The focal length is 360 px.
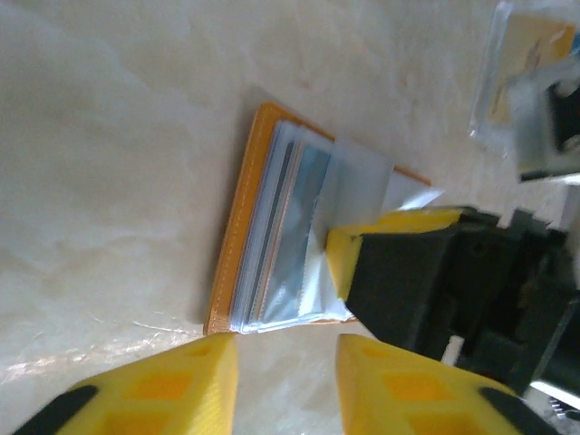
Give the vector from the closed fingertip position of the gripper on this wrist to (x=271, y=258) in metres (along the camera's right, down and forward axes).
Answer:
(-0.007, -0.017, 0.069)

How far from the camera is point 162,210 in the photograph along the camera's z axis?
0.14m

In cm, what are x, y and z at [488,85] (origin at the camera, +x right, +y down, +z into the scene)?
(16.9, -11.1, 29.1)

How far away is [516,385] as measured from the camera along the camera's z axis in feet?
0.37

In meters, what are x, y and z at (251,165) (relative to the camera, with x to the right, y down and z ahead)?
(-0.014, -0.023, 0.150)

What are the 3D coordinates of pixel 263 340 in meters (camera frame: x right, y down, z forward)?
(-0.011, 0.063, 0.188)

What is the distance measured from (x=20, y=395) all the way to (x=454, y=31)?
314 millimetres

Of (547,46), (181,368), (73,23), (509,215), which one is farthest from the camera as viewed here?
(509,215)

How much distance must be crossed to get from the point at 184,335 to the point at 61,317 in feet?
0.17

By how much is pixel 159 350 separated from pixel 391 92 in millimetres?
190

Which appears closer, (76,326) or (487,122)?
(76,326)

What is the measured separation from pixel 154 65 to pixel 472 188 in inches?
11.74

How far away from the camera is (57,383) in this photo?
0.12 m

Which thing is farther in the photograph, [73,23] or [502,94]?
[502,94]

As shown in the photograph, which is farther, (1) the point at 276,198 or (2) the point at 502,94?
(2) the point at 502,94

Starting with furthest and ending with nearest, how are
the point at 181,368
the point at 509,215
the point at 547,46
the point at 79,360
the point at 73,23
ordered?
the point at 509,215
the point at 547,46
the point at 79,360
the point at 73,23
the point at 181,368

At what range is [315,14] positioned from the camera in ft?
0.55

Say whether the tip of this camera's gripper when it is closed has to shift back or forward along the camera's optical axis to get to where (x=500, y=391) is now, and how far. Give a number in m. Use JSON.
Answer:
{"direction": "back", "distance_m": 0.031}

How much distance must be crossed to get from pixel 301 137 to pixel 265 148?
18 millimetres

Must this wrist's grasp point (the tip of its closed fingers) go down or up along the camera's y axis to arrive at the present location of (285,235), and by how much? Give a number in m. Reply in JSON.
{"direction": "up", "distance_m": 0.027}

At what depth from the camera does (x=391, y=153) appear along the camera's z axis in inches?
9.04

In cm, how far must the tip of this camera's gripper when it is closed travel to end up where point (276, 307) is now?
7.8

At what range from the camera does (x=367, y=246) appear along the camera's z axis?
0.15 meters

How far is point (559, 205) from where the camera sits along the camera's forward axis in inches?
22.22

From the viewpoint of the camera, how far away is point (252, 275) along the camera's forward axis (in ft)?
0.52

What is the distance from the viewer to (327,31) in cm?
17.4
